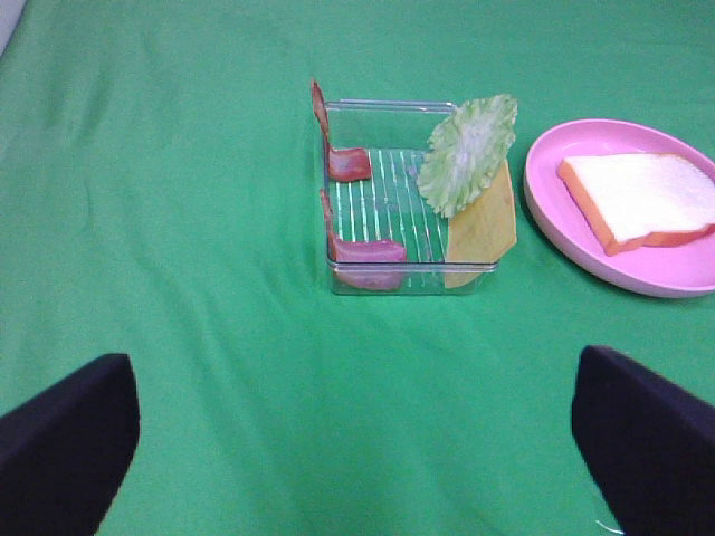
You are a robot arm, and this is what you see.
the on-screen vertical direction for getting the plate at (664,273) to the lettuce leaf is up
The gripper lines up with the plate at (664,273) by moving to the right.
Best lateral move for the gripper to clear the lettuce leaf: left.
